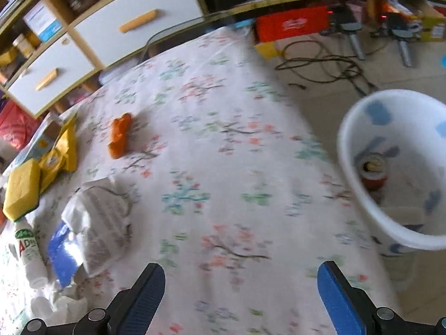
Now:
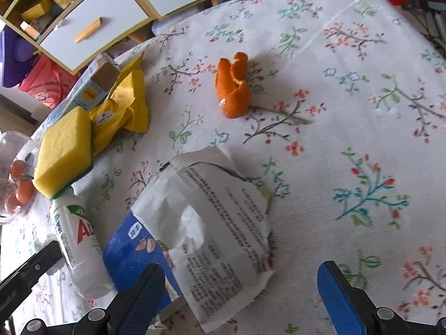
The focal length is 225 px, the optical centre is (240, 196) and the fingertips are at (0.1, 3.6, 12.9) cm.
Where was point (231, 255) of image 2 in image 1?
[103, 234]
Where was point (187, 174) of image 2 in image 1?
[86, 193]
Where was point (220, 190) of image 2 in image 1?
[102, 201]
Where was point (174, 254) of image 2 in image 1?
[78, 237]
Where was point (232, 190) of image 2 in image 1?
[108, 201]
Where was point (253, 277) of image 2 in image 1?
[116, 248]
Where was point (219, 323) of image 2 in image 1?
[99, 273]
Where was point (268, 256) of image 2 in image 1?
[126, 237]
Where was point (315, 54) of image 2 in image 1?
[171, 107]
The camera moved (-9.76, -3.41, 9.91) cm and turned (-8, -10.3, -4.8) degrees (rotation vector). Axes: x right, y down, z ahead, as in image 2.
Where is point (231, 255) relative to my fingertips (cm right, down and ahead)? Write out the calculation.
In image 1: (103, 234)
Lens distortion: too large to triangulate
Estimated depth: about 12.0 cm
Right of the camera = (x - centre x) * depth / focal length = (231 - 240) * 12.0 / 225 = -0.5 cm
Down from the camera = (y - centre y) * depth / focal length = (255 - 196) * 12.0 / 225 = 3.1 cm
From the fingertips = (right, down, depth) - fingertips = (-0.5, 3.1, 12.0) - (0.1, 3.6, 12.9) = (-0.6, -0.5, -0.9) cm
Between the fingers? yes
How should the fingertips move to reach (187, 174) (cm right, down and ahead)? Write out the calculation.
In image 1: (86, 193)
Lens distortion: too large to triangulate
Estimated depth: about 12.9 cm
Right of the camera = (x - centre x) * depth / focal length = (187 - 240) * 12.9 / 225 = -3.0 cm
Down from the camera = (y - centre y) * depth / focal length = (174 - 196) * 12.9 / 225 = -1.3 cm
From the fingertips = (right, down, depth) - fingertips = (-3.0, -1.3, 12.9) - (0.1, 3.6, 12.9) = (-3.1, -4.9, 0.0) cm
Between the fingers? no
